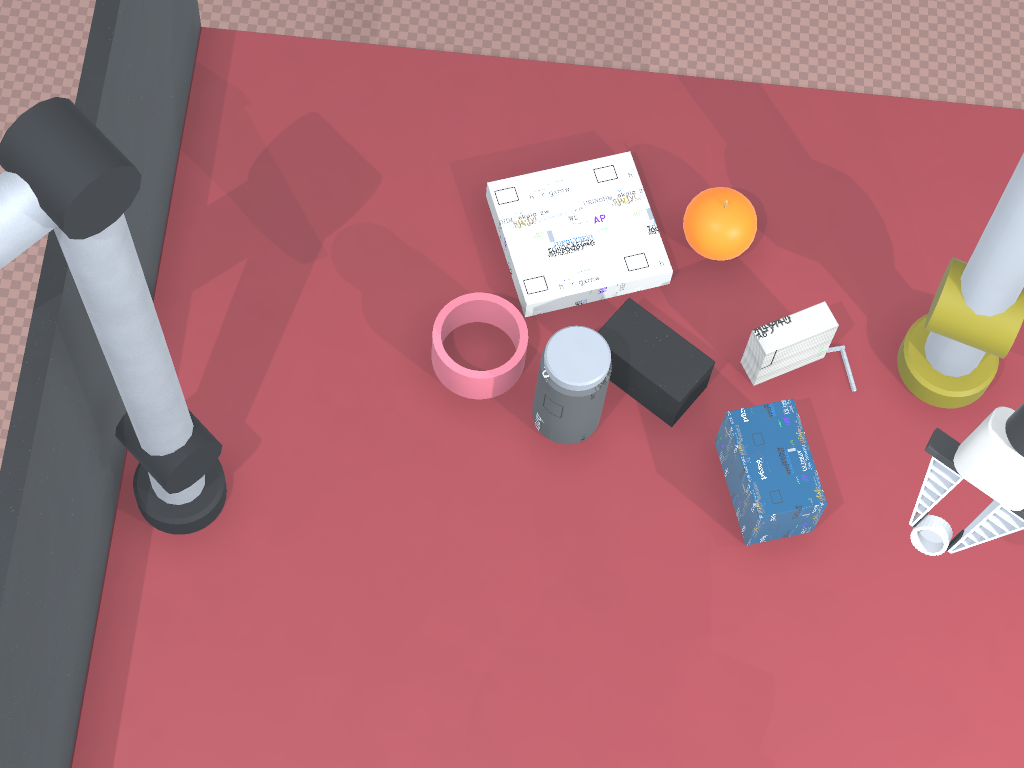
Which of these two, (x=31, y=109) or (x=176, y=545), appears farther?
(x=176, y=545)

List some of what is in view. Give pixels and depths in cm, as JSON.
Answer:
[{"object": "box", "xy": [578, 234], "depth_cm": 200.9}]

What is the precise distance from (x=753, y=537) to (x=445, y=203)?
46.7cm

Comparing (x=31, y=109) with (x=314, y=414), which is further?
(x=314, y=414)

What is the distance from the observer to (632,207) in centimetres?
202.6

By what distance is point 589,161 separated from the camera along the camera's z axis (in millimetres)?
2046

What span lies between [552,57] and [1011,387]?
4.156ft

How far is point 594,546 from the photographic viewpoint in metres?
1.902

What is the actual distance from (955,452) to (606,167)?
655 millimetres

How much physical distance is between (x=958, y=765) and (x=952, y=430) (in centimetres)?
33.3

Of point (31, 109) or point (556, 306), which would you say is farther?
point (556, 306)

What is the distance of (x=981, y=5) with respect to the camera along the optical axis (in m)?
3.164

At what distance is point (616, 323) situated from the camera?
1.934m

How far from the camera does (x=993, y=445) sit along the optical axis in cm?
144.9

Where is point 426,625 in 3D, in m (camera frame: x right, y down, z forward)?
(-0.079, 0.223, 1.860)

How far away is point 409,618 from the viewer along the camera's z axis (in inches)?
73.30

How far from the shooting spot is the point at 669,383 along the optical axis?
1911mm

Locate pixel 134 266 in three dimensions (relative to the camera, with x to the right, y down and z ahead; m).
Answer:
(-0.271, -0.084, 1.450)
